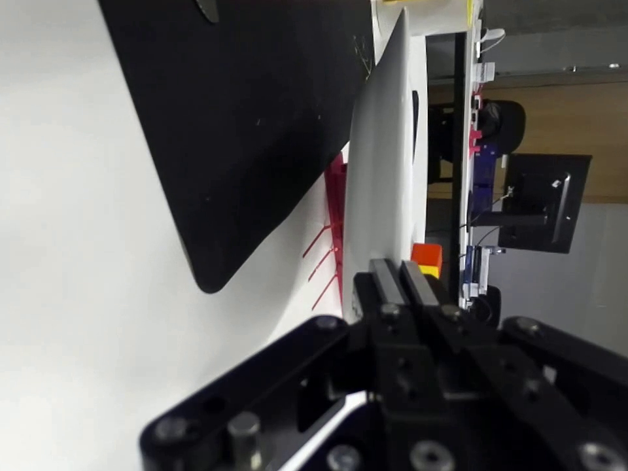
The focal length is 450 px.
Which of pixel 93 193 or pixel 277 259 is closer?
pixel 93 193

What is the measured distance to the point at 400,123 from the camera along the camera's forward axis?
0.621 ft

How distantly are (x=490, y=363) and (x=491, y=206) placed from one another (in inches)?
120.44

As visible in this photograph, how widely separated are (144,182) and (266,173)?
0.338 ft

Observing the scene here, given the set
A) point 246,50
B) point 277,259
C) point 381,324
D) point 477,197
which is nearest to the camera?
point 381,324

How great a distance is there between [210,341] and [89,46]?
0.15 meters

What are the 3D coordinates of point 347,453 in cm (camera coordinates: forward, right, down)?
(7.7, 0.6, 3.7)

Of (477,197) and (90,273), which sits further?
(477,197)

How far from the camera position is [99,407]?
0.554ft

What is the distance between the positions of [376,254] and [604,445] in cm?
12.1

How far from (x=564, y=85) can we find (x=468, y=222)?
2086 millimetres

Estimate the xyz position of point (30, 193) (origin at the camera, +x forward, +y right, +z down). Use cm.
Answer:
(13.7, -8.8, -1.3)

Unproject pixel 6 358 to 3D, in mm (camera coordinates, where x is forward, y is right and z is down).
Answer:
(134, -93, 37)

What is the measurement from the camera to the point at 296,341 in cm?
11.4

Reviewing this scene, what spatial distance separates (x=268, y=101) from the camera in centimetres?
27.2

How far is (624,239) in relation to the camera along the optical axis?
13.731 feet

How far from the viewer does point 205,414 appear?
0.09 metres

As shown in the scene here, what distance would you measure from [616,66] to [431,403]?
467.8cm

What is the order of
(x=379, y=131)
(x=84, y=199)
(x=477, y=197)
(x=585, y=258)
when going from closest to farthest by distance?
(x=84, y=199) → (x=379, y=131) → (x=477, y=197) → (x=585, y=258)

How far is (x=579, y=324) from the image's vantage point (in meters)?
4.57

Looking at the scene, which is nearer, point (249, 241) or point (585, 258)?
point (249, 241)

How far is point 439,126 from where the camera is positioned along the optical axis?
3055 mm

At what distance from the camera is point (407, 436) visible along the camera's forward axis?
7.4 cm
